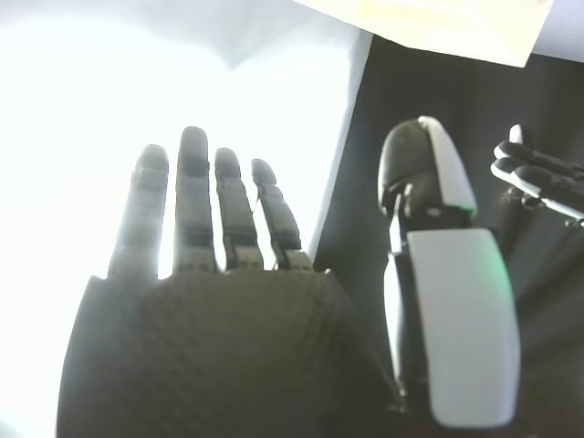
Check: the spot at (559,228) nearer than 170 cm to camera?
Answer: yes
